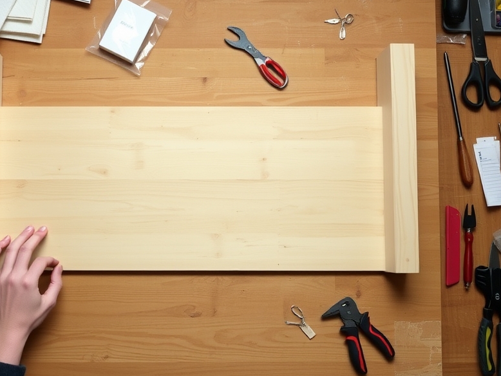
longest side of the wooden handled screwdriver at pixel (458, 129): 9.0 inches.
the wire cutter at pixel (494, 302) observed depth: 38.9 inches.
